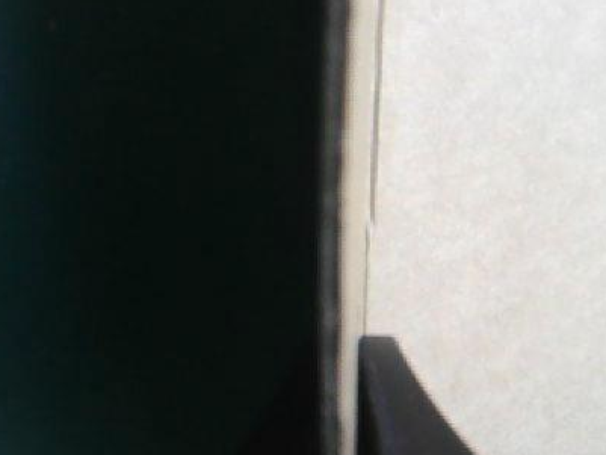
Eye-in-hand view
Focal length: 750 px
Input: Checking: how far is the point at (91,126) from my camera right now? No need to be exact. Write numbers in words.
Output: one hundred seventeen millimetres
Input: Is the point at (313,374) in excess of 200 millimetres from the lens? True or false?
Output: false
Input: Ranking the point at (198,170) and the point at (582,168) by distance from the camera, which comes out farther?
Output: the point at (582,168)
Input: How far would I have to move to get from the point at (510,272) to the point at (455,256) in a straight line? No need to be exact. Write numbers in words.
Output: twenty-one millimetres
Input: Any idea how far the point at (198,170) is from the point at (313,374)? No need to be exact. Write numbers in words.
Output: forty-three millimetres
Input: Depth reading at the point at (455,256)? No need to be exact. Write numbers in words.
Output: one hundred sixty-nine millimetres
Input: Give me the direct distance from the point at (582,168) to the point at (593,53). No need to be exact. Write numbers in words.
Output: twenty-eight millimetres
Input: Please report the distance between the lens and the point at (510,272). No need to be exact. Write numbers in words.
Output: one hundred eighty-one millimetres
